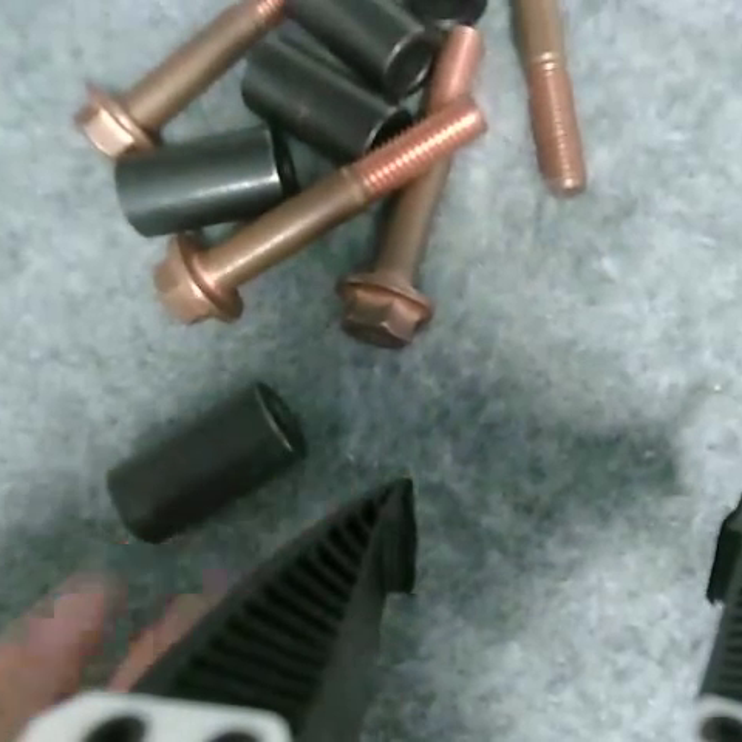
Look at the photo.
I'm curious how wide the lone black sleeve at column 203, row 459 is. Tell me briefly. About 1.8 cm across.
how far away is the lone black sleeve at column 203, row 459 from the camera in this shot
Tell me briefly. Close to 13.3 cm.
